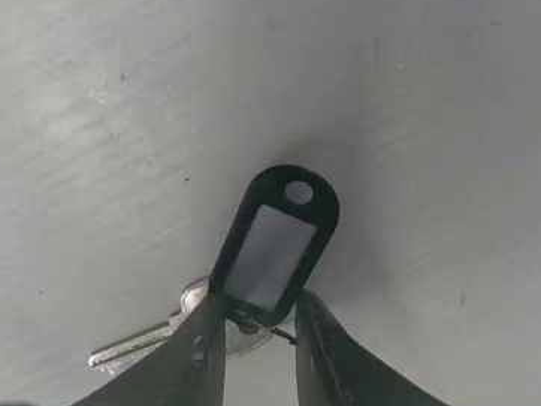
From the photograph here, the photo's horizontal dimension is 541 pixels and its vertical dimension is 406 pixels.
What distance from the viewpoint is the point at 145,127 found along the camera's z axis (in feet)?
0.429

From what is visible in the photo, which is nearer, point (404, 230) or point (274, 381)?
point (404, 230)

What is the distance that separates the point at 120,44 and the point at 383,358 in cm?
10.6

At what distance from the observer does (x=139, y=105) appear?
0.421 feet

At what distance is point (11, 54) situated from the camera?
123mm

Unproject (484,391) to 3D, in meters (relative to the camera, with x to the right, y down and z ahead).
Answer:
(0.063, 0.055, 0.167)

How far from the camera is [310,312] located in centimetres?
12.4

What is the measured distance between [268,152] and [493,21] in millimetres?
55

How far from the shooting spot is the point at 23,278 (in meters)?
0.147

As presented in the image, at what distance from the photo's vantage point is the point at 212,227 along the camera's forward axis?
0.142m

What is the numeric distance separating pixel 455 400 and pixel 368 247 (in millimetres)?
61

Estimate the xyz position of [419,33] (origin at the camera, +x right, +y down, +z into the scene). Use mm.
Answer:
(31, -35, 123)

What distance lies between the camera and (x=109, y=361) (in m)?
0.160

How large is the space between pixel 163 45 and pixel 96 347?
0.276 ft

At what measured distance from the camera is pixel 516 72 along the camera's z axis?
0.127m

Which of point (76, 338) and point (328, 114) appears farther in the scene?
point (76, 338)

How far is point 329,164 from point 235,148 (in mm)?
22

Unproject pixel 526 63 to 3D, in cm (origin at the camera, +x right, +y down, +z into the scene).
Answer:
(5.5, -3.0, 12.6)

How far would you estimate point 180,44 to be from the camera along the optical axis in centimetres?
12.3

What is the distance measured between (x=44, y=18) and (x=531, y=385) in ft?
0.522
